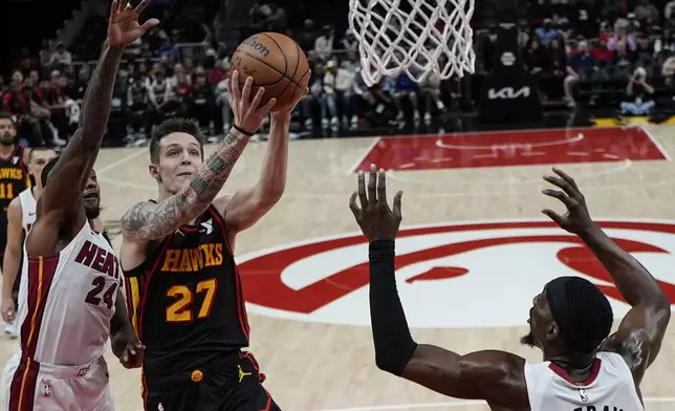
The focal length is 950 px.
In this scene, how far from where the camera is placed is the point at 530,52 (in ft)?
62.3

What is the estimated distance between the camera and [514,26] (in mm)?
17125

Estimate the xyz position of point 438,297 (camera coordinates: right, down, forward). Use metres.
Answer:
(0.83, 0.76, 7.84)

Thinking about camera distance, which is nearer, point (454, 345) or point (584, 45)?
point (454, 345)

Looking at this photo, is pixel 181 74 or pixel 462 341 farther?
pixel 181 74

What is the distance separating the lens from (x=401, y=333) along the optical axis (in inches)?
101

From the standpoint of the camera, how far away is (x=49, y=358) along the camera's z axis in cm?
357

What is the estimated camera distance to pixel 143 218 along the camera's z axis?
339 centimetres

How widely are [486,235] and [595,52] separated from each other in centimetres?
1055

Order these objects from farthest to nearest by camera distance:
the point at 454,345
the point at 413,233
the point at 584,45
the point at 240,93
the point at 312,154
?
the point at 584,45
the point at 312,154
the point at 413,233
the point at 454,345
the point at 240,93

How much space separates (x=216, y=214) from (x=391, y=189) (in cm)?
857

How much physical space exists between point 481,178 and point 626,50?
7.60 meters

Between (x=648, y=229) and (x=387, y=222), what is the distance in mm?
7663

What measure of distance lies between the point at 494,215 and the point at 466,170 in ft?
9.75

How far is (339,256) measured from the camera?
923 centimetres

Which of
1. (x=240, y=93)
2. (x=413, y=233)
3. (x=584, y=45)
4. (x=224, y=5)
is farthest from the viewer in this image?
(x=224, y=5)

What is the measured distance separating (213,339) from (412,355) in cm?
120

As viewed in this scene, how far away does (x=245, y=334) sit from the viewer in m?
3.68

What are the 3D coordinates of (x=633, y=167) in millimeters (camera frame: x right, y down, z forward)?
(4062, -525, 13062)

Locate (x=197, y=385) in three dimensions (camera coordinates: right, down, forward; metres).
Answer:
(-0.52, 0.67, 3.54)

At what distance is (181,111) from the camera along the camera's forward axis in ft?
63.6

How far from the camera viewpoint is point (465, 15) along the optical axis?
299 inches

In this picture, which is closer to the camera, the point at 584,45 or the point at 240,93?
the point at 240,93
